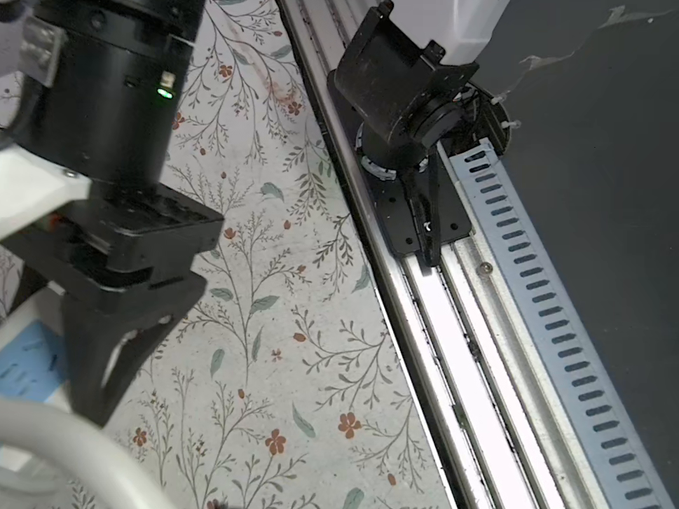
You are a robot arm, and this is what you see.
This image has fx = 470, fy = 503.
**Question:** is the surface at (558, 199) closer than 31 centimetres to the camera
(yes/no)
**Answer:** no

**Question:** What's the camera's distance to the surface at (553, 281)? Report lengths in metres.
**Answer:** about 0.452 metres

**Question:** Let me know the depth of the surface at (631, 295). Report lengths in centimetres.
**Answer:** about 45.3 centimetres

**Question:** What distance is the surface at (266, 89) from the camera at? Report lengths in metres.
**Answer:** about 0.507 metres

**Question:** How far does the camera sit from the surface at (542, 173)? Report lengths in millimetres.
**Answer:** about 485 millimetres

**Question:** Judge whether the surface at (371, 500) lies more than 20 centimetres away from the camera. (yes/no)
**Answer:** yes

